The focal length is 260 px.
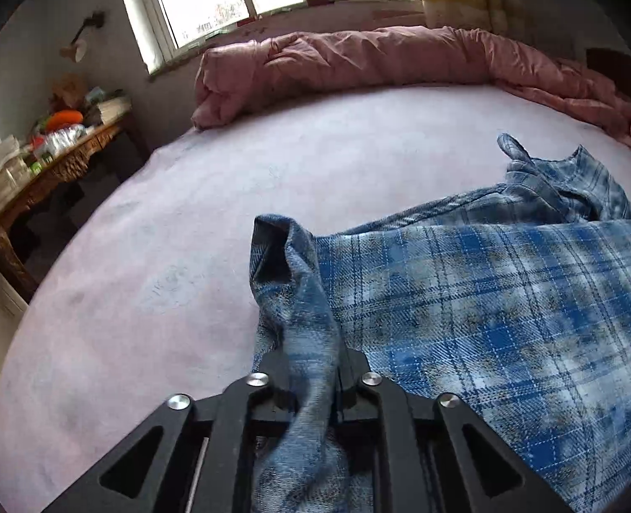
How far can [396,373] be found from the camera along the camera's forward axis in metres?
0.09

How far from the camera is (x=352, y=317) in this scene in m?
0.11

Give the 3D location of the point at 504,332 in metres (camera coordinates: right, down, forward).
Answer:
(0.079, 0.031, 0.083)

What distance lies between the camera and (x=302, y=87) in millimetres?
595

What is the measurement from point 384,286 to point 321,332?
36 millimetres

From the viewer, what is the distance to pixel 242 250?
184mm

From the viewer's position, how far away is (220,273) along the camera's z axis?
171 millimetres

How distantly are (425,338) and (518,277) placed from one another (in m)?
0.06

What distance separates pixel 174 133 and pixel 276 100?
692 millimetres

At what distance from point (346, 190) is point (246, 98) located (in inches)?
21.77

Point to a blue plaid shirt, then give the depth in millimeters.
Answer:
(497, 297), 94 millimeters

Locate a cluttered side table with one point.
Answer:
(58, 159)

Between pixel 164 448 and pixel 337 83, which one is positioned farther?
pixel 337 83

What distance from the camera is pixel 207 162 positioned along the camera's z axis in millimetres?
377

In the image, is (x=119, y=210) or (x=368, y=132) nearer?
(x=368, y=132)

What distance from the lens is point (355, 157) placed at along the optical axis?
0.858 ft

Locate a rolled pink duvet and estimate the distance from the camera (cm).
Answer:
[350,63], 54.8 cm

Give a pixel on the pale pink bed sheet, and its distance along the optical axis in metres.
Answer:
(225, 193), 0.267 metres

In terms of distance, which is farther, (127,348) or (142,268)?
(142,268)

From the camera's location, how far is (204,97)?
617 millimetres

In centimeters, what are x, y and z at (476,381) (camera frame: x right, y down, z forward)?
(6.1, 4.6, 7.5)
